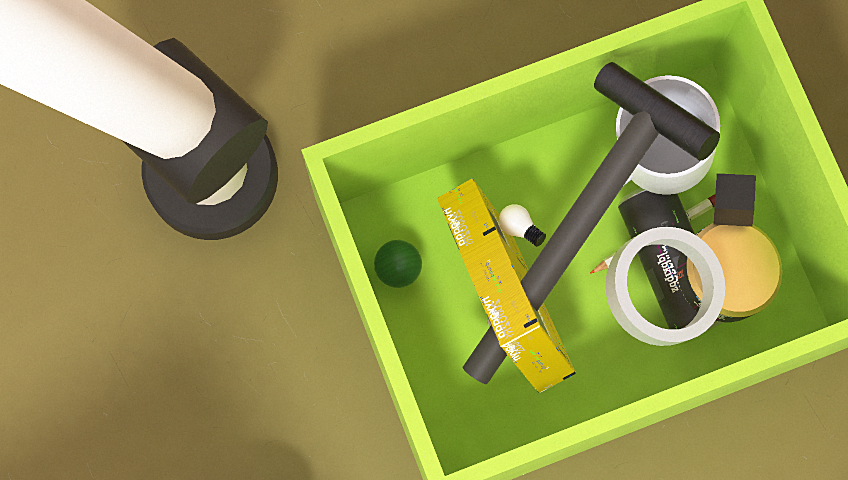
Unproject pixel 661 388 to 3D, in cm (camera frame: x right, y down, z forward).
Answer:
(21.0, 13.2, 148.4)

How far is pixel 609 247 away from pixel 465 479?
0.306m

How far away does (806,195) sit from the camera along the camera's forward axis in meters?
1.419

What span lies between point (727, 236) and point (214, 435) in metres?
0.480

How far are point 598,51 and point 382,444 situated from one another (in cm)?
39.4

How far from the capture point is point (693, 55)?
1.492 metres

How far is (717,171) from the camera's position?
5.004 feet

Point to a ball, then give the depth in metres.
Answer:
[398,263], 1.465 metres

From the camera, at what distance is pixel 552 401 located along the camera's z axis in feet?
4.863

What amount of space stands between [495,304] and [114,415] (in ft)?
1.209

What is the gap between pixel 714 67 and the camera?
1.546 m

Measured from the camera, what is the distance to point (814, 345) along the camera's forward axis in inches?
52.10

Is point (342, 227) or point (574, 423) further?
point (574, 423)

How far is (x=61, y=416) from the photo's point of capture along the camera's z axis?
1.484 metres

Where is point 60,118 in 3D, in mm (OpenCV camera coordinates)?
(-334, -112, 1541)

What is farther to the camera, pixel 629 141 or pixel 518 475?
pixel 518 475

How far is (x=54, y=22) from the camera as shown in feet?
3.106

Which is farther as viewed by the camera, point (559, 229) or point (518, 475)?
point (518, 475)
